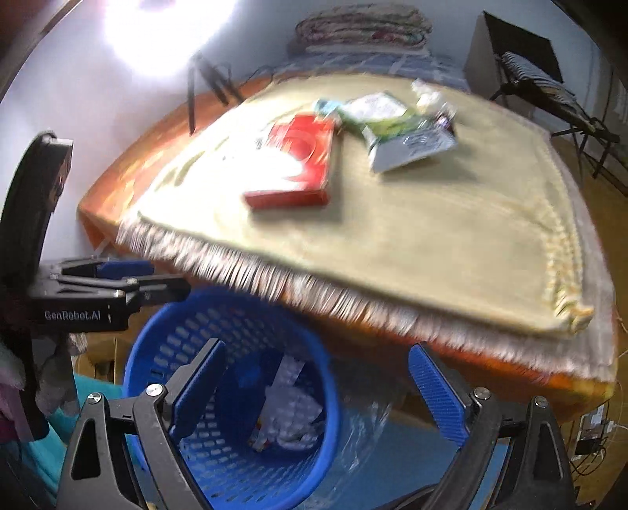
Query: What distance separates the spot at pixel (x=316, y=244) from the camera, in cm?
Result: 18.2
Query: the depth at the spot at pixel (x=255, y=204), in cm?
Result: 20.7
Query: Between the spot at pixel (x=305, y=308) and the spot at pixel (x=289, y=287), how far is it, in cm?
Result: 1.9
Query: For the spot at pixel (x=256, y=186) and the spot at pixel (x=289, y=287), which is farther from the camera?
Result: spot at pixel (x=256, y=186)
Query: Guess how far the spot at pixel (x=447, y=128) is from the lens. Report lengths in cm.
Result: 21.0
